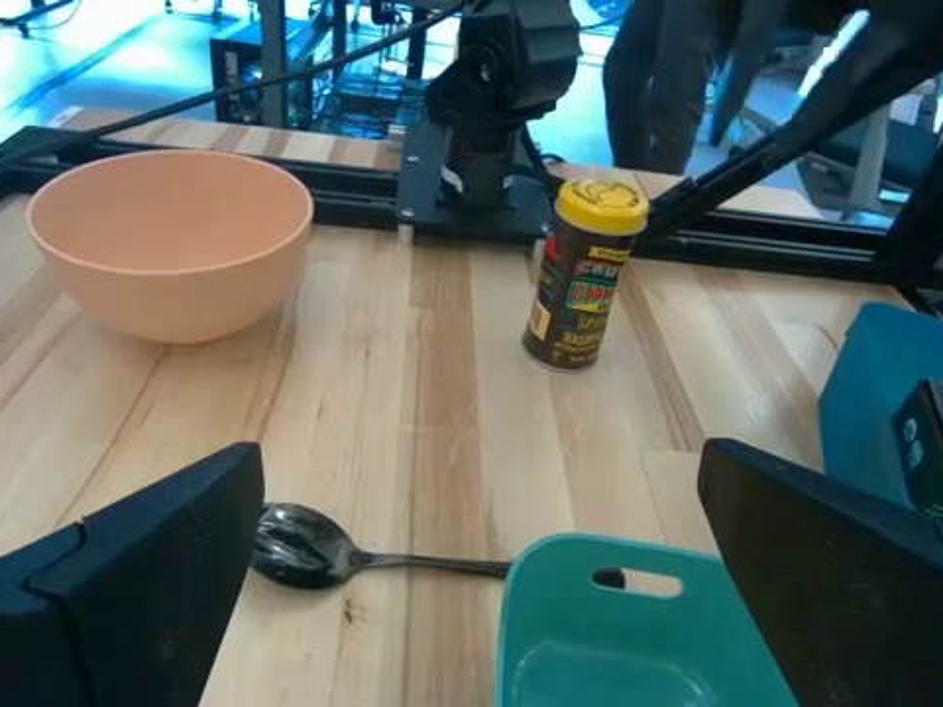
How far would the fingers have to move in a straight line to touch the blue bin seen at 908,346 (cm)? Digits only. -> 35.9
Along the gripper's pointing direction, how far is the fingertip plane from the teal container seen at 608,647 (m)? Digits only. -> 0.098
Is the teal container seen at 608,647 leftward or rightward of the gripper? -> right
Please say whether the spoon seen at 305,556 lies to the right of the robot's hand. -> No.
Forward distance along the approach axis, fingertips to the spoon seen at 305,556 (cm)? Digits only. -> 11.9
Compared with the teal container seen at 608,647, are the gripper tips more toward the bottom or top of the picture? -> Top.
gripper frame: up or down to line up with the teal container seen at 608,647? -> down
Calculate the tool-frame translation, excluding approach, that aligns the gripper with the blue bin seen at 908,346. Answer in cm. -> right: 25.8 / down: 6.0
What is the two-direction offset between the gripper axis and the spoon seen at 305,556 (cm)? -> left: 6.3 / down: 10.8
